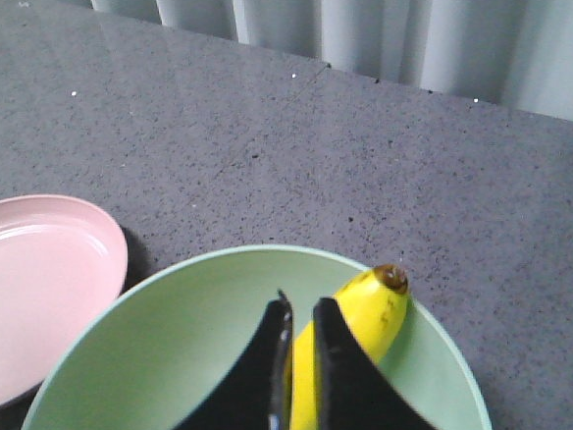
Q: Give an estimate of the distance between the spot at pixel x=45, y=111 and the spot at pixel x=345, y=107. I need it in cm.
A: Roughly 34.7 centimeters
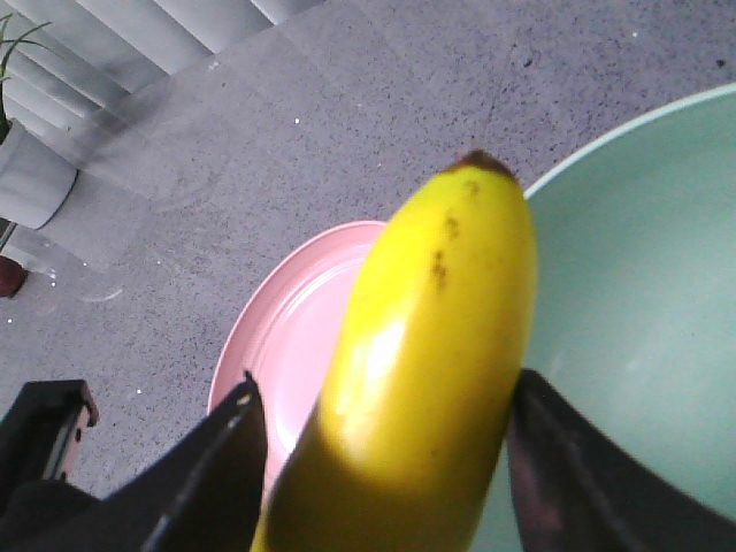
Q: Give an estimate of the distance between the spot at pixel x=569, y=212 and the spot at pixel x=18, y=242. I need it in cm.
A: Roughly 118.7 centimeters
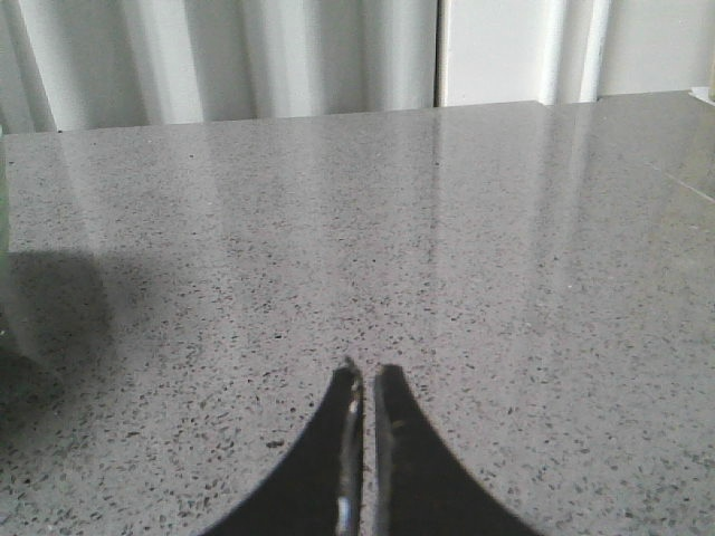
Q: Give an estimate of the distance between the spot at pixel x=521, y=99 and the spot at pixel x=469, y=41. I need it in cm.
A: Roughly 9.6 centimeters
